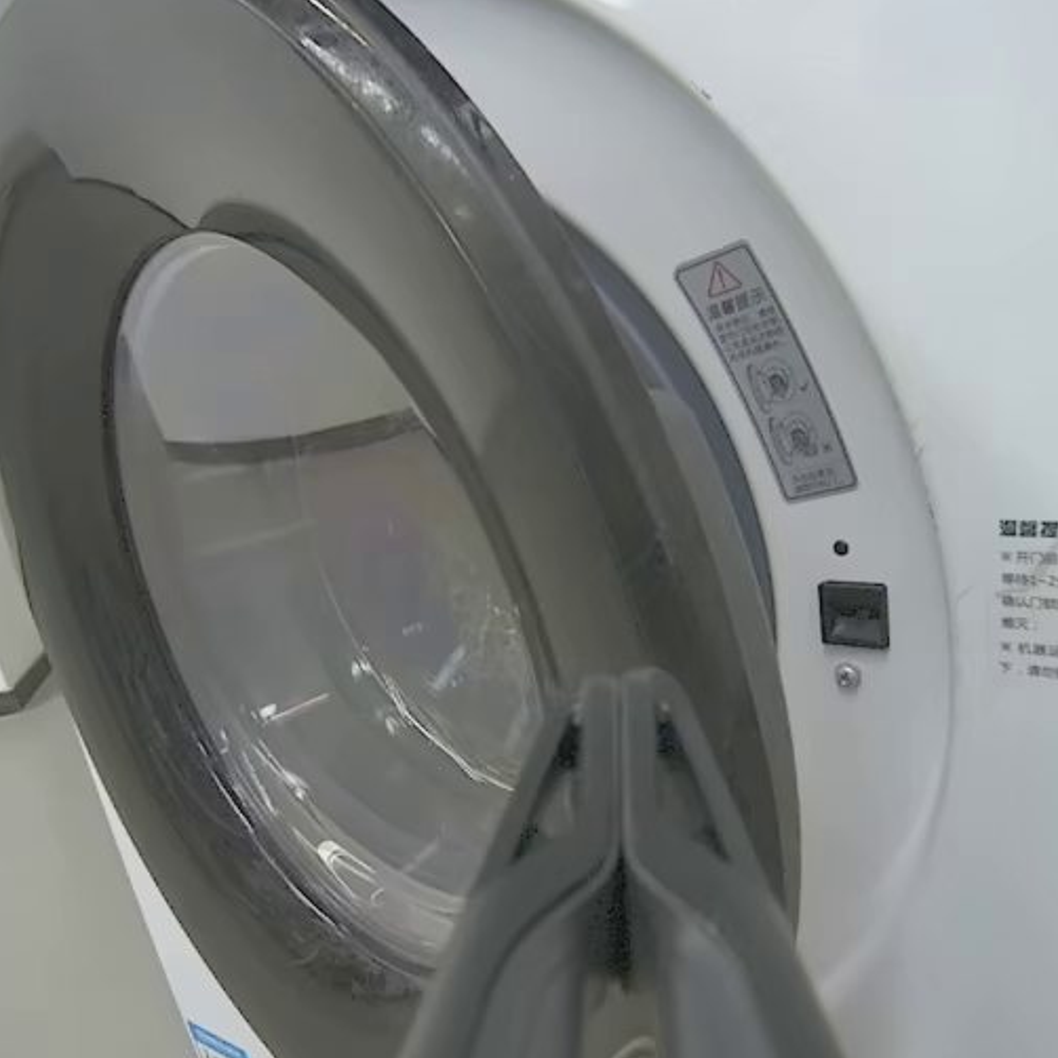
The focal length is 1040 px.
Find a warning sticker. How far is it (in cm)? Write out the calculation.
Pixel: (723, 279)
Edges: (711, 256), (828, 492)
Apparent size = √((828 − 711)² + (492 − 256)²) = 263 px
Physical size ≈ 8.0 cm
Distance from the camera = focal length × physical size / apparent size = 1040 × 8.0 / 263 = 31.6 cm
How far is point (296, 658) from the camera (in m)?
0.513
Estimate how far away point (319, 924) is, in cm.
49.3
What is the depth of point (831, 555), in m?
0.327
